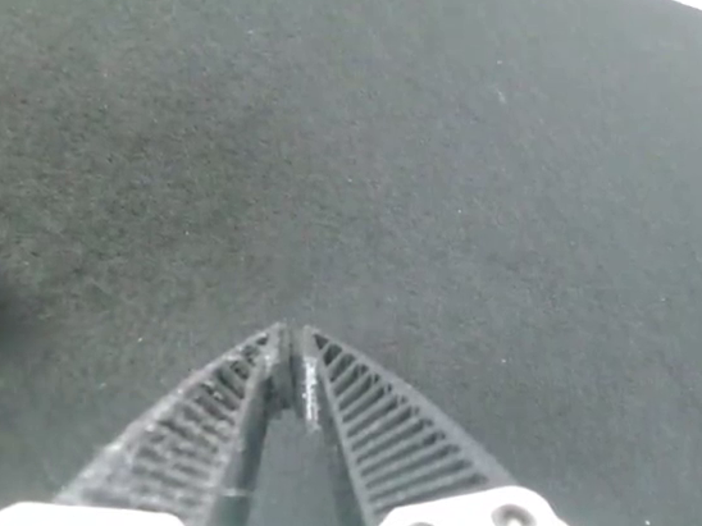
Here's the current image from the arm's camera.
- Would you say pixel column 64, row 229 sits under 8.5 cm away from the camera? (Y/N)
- N
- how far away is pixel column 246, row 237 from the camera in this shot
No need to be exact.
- 21 cm
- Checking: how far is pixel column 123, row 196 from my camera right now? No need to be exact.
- 20 cm
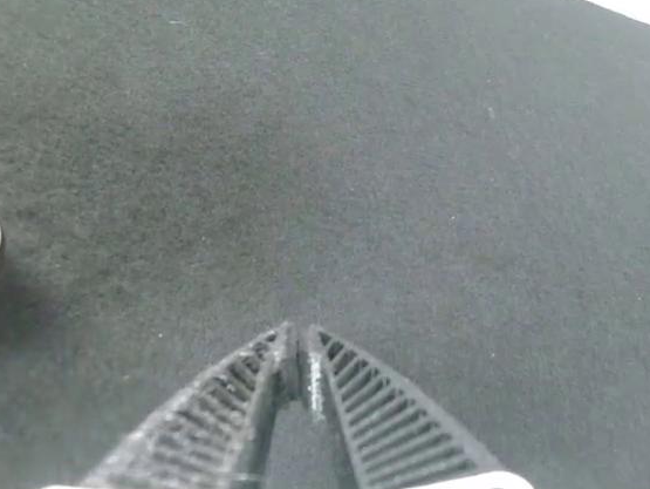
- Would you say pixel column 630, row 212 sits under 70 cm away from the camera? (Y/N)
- Y
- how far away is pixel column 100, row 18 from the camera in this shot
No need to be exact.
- 25 cm
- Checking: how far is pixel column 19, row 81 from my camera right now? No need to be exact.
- 21 cm
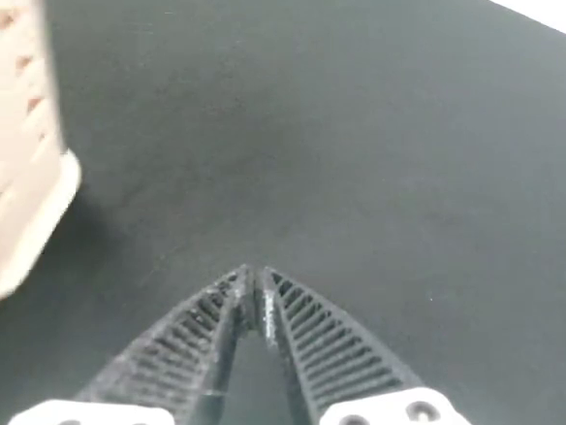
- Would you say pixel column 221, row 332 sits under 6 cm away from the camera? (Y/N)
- N
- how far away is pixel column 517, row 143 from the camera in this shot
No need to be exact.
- 31 cm
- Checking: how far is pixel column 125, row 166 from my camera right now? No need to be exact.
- 19 cm
